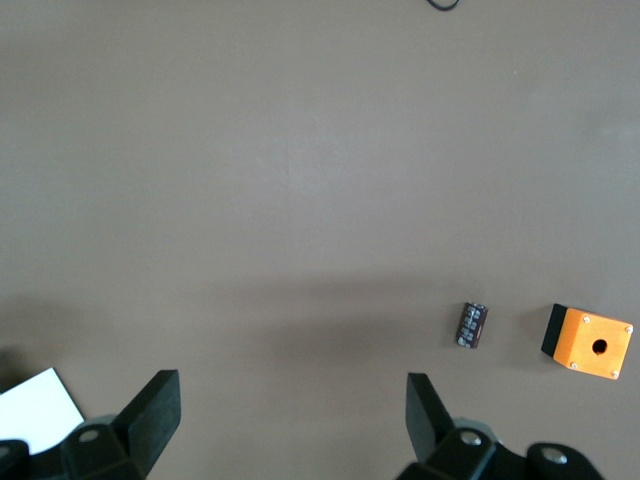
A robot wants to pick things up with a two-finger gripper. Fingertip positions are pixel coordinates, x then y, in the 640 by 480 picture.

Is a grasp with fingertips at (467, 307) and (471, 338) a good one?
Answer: No

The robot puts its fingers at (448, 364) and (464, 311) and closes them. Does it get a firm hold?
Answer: No

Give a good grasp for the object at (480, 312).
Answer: [[460, 348], [479, 296]]

